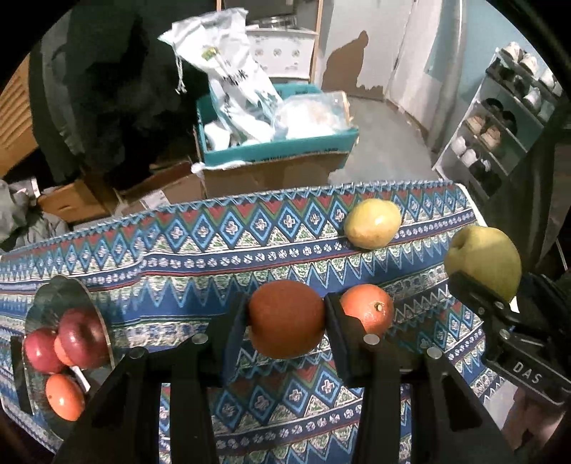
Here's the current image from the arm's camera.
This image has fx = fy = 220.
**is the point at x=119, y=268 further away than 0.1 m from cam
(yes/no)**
yes

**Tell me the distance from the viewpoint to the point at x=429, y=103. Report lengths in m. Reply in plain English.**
The point at x=429, y=103 has a depth from the camera of 1.088 m.

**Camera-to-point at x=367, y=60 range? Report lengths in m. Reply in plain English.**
The camera is separated from the point at x=367, y=60 by 1.101 m.

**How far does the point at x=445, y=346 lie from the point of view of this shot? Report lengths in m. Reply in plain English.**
The depth of the point at x=445, y=346 is 0.220 m.

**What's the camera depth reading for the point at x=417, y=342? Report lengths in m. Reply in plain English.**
The depth of the point at x=417, y=342 is 0.227 m.

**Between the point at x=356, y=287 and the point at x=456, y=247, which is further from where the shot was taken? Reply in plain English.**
Of the point at x=456, y=247 and the point at x=356, y=287, the more distant from the viewpoint is the point at x=356, y=287.

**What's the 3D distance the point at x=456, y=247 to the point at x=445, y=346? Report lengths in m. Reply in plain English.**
Taking depth into account, the point at x=456, y=247 and the point at x=445, y=346 are 0.203 m apart.

